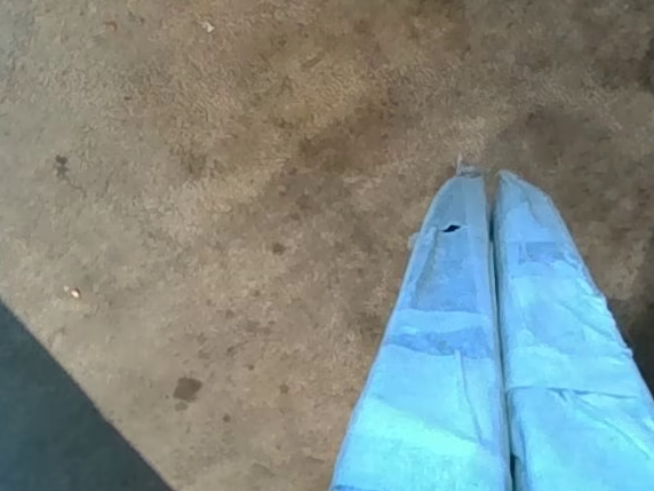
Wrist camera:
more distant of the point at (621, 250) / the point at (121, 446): the point at (121, 446)
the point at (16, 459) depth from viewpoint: 61.7cm
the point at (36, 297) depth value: 56.8cm
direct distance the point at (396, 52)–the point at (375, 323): 19.1cm
